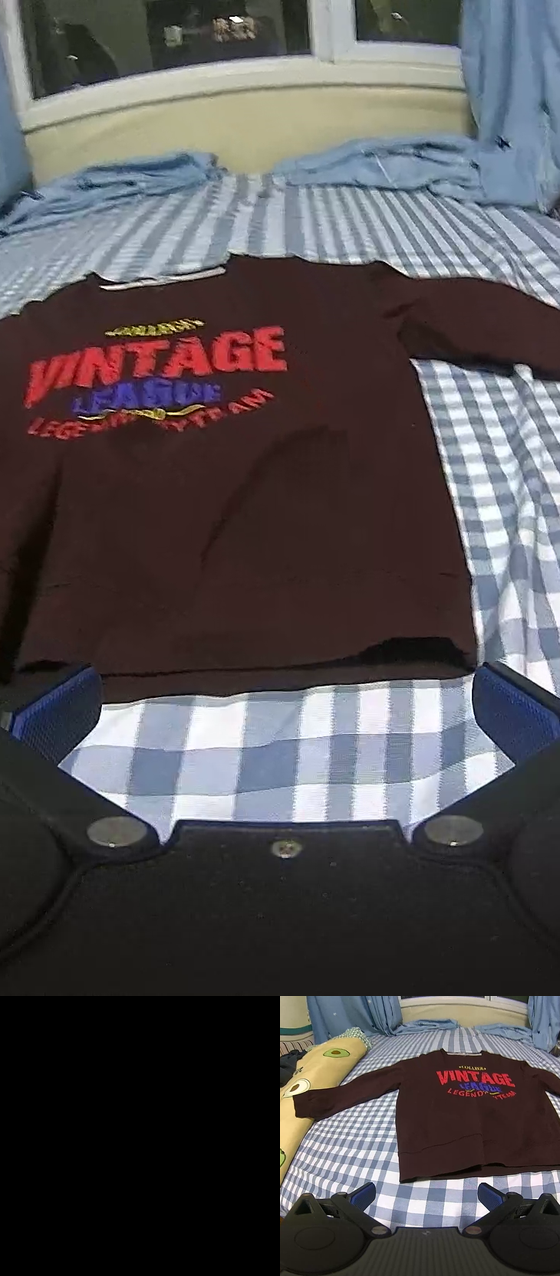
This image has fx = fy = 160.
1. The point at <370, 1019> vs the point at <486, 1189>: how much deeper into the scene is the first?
Approx. 0.963 meters.
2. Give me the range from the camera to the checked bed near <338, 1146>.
Approx. 0.388 meters.
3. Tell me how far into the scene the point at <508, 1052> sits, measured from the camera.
Approx. 0.709 meters.
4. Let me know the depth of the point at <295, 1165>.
Approx. 0.367 meters.
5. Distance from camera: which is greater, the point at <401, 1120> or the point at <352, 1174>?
The point at <401, 1120>.
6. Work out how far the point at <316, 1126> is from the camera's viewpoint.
Approx. 0.470 meters.
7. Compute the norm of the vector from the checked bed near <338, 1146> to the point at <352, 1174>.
Approx. 0.110 meters.
